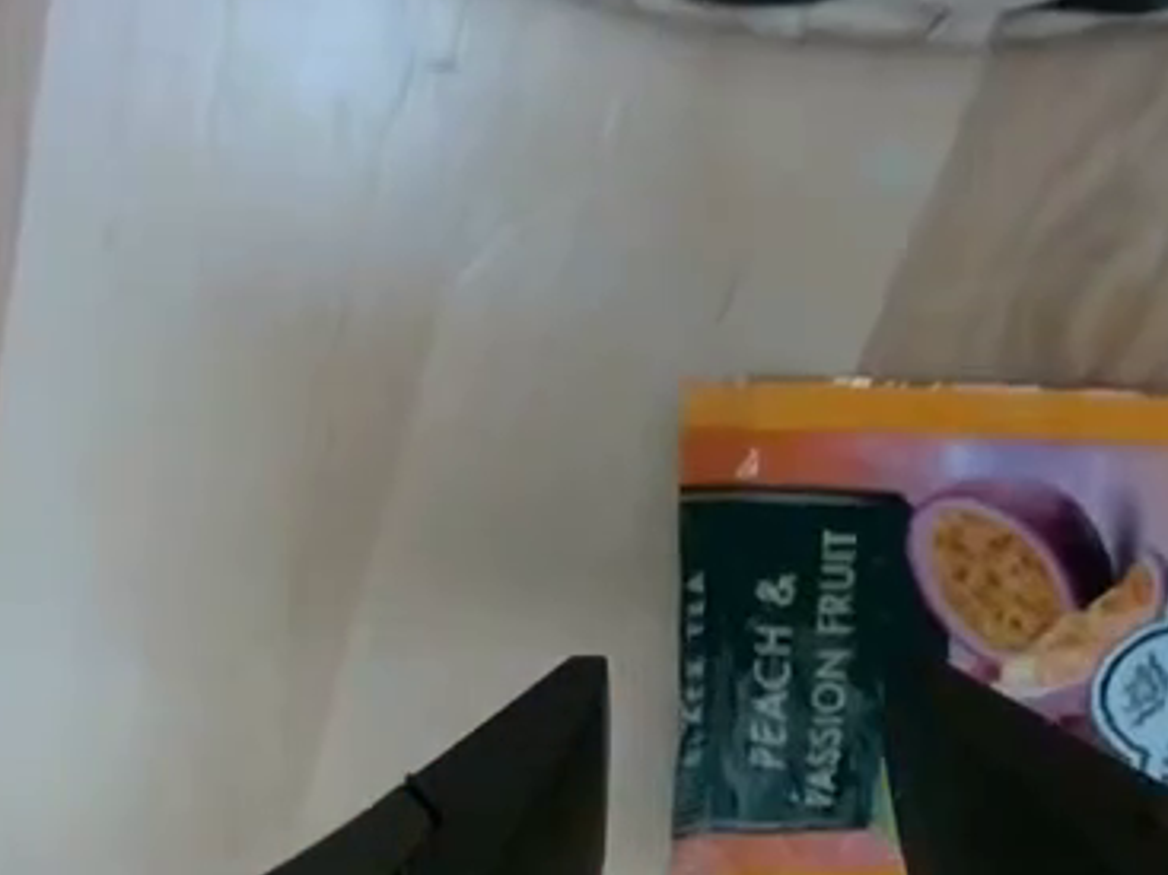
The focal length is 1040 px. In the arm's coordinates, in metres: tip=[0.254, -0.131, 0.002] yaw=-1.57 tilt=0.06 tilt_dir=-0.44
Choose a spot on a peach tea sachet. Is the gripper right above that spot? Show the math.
Peach tea sachet: pixel (1039, 631)
Spot straight below the gripper: (745, 674)
Error right in the picture ≈ 0.032 m
Error up in the picture ≈ 0.005 m
Picture right, in the arm's axes = (cos(yaw), sin(yaw)) = (cos(-1.57), sin(-1.57)) = (0.001, -1.000)
Picture up, in the arm's axes = (-sin(yaw), cos(yaw)) = (1.000, 0.001)
Move = error right · picture right + error up · picture up = 0.032 · (0.001, -1.000) + 0.005 · (1.000, 0.001) = (0.005, -0.032) m
New position = tip + move = (0.254, -0.131) + (0.005, -0.032) = (0.259, -0.163) m
Distance to move = √(0.005² + (-0.032)²) = 0.032 m
Lined up (within 0.02 m)? 0.032 ≥ 0.02, so no
